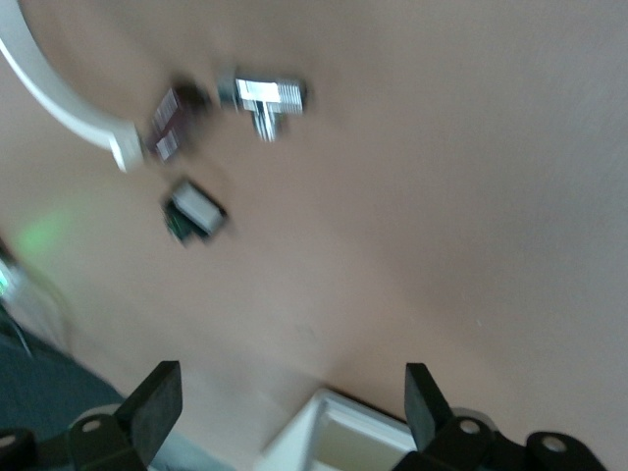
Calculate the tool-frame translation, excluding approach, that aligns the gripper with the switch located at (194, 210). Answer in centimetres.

left by 9.5 cm; up by 7.3 cm

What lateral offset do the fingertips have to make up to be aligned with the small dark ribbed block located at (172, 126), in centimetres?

left by 9.4 cm

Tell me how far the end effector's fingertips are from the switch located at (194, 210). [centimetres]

20.7 cm

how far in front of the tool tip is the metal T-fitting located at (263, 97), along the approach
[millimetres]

97 mm

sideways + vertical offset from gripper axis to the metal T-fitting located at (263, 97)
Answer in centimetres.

left by 2.5 cm; up by 14.7 cm

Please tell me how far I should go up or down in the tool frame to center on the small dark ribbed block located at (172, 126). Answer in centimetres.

up by 13.4 cm

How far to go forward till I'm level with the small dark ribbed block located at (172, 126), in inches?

4.7 in

